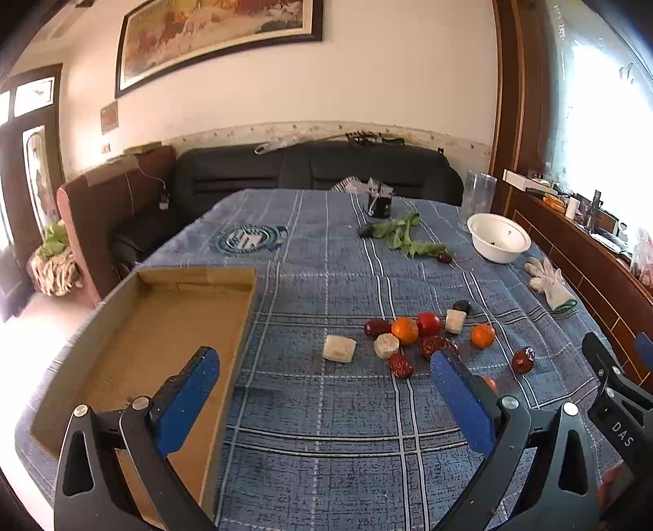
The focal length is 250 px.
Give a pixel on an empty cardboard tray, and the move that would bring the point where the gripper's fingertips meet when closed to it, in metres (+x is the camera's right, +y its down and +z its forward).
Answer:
(163, 326), offset (-0.203, 0.030, 0.131)

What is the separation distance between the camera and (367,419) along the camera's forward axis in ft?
0.638

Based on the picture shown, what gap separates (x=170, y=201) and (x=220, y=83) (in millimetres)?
907

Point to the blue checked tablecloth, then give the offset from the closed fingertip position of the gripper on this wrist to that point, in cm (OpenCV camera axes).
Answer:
(326, 408), offset (0.1, 8.6, 7.4)

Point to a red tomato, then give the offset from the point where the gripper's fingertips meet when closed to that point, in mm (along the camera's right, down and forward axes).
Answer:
[429,322], offset (121, 20, 141)

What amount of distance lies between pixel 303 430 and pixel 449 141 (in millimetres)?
1723

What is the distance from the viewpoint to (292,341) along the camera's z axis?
271 millimetres

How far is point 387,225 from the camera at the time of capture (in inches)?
19.74

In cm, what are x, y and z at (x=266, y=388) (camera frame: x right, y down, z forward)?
(-5.6, 10.9, 21.8)

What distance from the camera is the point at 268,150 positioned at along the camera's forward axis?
131.5 centimetres

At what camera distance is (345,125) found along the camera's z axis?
1383 millimetres

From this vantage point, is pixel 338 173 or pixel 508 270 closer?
pixel 508 270

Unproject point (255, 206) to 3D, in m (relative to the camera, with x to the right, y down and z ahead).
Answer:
(-0.180, -0.175, 0.615)

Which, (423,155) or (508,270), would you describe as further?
(423,155)

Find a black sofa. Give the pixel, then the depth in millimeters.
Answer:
[309,172], 1321 millimeters

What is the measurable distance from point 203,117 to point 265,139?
0.542 meters

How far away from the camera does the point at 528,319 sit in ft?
0.917

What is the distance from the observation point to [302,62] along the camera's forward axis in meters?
1.173

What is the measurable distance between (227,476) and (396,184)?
143.6cm

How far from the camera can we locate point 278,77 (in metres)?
1.240
